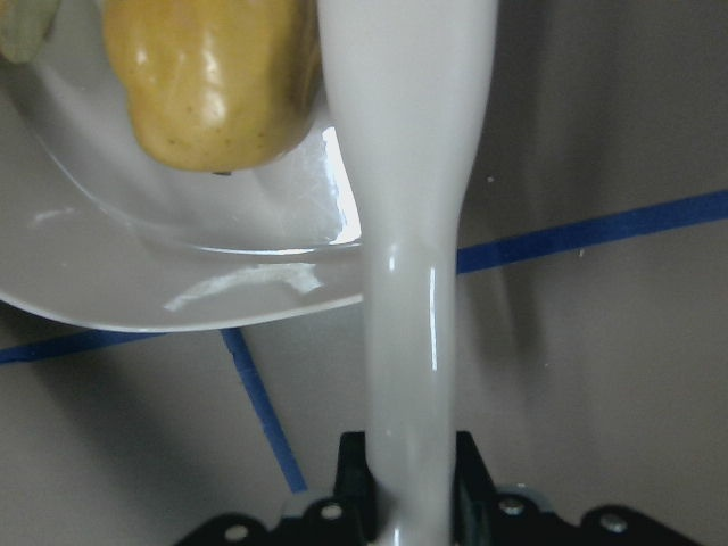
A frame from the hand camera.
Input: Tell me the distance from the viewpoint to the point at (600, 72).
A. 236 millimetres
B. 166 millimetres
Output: B
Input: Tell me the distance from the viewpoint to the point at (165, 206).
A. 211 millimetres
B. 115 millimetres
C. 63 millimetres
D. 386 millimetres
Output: A
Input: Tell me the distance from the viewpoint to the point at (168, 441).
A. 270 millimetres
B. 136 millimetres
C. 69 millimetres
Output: A
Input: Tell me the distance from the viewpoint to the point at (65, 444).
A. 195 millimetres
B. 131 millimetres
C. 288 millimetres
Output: C
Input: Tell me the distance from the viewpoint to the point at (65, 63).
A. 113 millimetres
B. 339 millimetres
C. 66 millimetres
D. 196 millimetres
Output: D
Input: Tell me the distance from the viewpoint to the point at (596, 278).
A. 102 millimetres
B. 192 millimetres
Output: B
